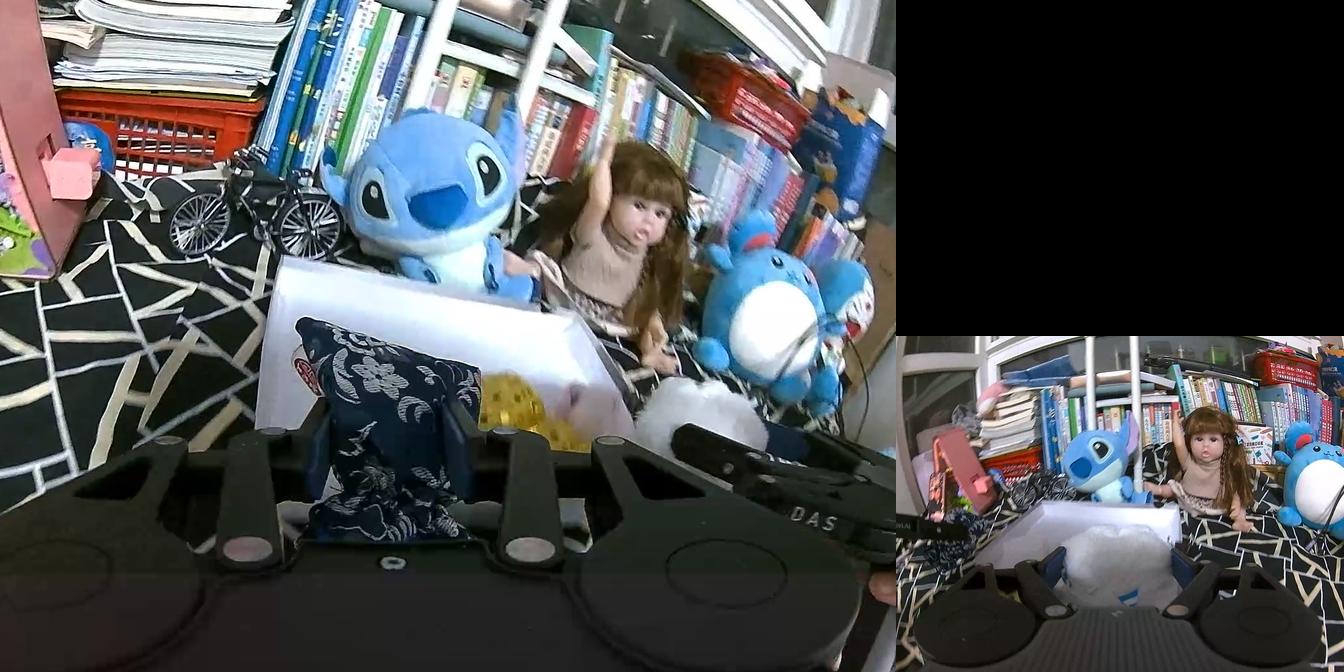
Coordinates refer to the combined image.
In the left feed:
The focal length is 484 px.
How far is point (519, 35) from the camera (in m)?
0.46
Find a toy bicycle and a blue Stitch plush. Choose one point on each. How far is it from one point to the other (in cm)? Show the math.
Toy bicycle: pixel (259, 215), depth ≈ 45.5 cm
Blue Stitch plush: pixel (433, 203), depth ≈ 38.6 cm
Gap across the image ≈ 16.2 cm
Depth gap = 45.5 − 38.6 = 6.9 cm
Distance = √(gap across the image² + depth gap²) = √(16.2² + 6.9²) = 17.6 cm
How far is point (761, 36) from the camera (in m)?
0.61
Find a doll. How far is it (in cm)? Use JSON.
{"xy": [627, 254], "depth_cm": 49.5}
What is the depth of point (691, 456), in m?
0.20
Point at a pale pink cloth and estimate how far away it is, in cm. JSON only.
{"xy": [579, 396], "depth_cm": 34.5}
